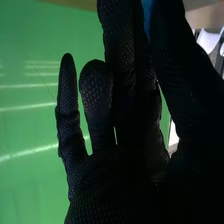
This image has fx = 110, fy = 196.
[INFO] the spot at pixel x=31, y=65 depth value: 0.616 metres
[INFO] depth of the spot at pixel x=51, y=17: 0.615 metres
[INFO] the spot at pixel x=26, y=114 depth value: 0.648 metres
[INFO] distance from camera to the spot at pixel x=17, y=185: 0.702 metres
[INFO] the spot at pixel x=50, y=88 range from camera: 0.671 metres
